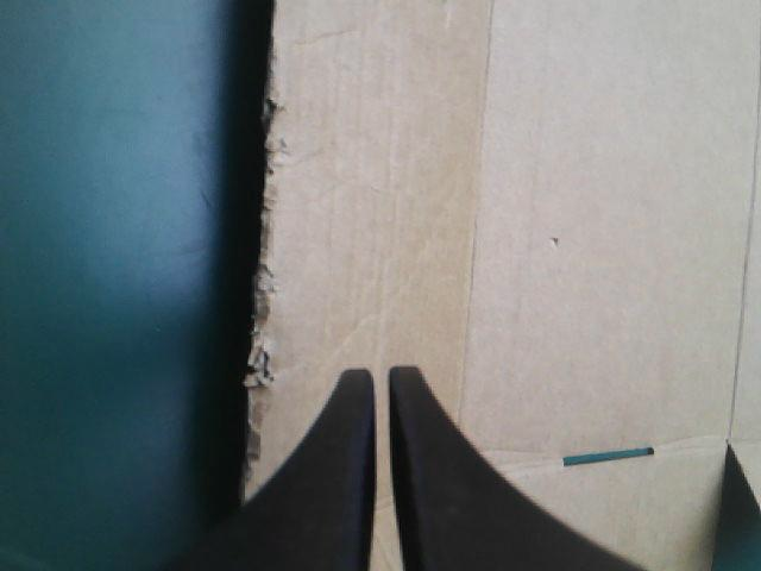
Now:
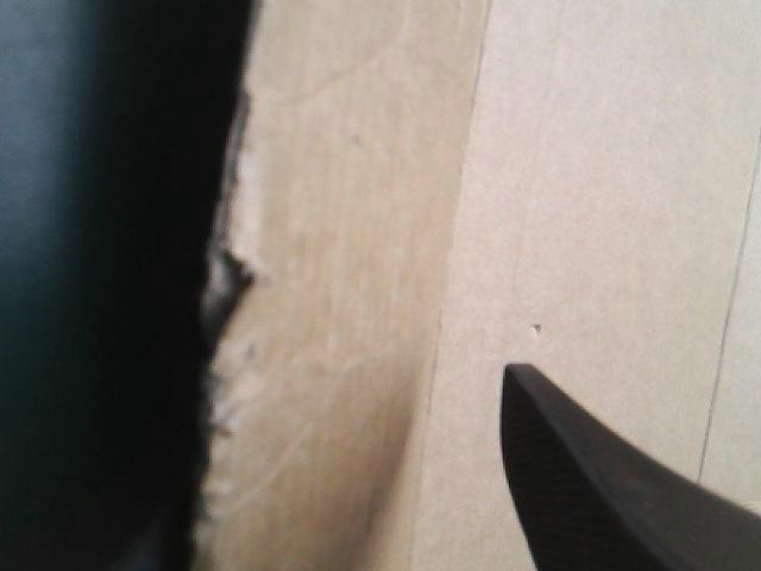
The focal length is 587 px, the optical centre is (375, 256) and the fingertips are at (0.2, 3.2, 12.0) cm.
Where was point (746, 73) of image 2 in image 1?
[730, 53]
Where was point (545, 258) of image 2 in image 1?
[556, 187]
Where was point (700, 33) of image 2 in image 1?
[679, 23]
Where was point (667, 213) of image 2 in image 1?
[668, 164]
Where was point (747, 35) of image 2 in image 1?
[728, 22]
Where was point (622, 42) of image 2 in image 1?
[605, 31]
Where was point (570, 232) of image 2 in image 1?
[576, 170]
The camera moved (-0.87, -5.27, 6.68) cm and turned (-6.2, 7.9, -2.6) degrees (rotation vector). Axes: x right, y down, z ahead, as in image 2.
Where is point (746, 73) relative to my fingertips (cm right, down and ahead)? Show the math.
Match in image 1: (730, 53)
Lens distortion: small
Without the rotation = (730, 53) rotated by (6.2, -7.9, 2.6) degrees = (649, 11)
Shift in x = 649 − 746 = -97 px
Pixels from centre = 649 − 375 = 274 px
Depth = (focal length × move right − pixels from centre × move ahead) ÷ shift = (587 × (-0.87) − 274 × 6.68) ÷ (-97) = (-510.69 − 1830.32) ÷ (-97) = -2341.01 ÷ (-97) = 24.1 cm
Right of the camera ≈ 15.0 cm
Down from the camera ≈ -7.5 cm
From the fingertips = (right, down, depth) − fingertips = (15.0, -7.5, 24.1) − (0.2, 3.2, 12.0) = (14.8, -10.7, 12.1) cm
Is that point where the fingertips would close? no
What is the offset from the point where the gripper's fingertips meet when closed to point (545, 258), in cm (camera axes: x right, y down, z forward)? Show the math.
Match in image 1: (556, 187)
Lens distortion: small
Without the rotation = (556, 187) rotated by (6.2, -7.9, 2.6) degrees = (477, 131)
Shift in y = 131 − 258 = -127 px
Pixels from centre = 131 − 256 = -125 px
Depth = (focal length × move down − pixels from centre × move ahead) ÷ shift = (587 × (-5.27) − (-125) × 6.68) ÷ (-127) = (-3093.49 − (-835)) ÷ (-127) = -2258.49 ÷ (-127) = 17.8 cm
Right of the camera = (x − centre x) × depth ÷ focal length = (545 − 375) × 17.8 ÷ 587 = 5.2 cm
Down from the camera = (y − centre y) × depth ÷ focal length = (258 − 256) × 17.8 ÷ 587 = 0.1 cm
From the fingertips = (right, down, depth) − fingertips = (5.2, 0.1, 17.8) − (0.2, 3.2, 12.0) = (5.0, -3.1, 5.8) cm
Is that point where the fingertips would close? no
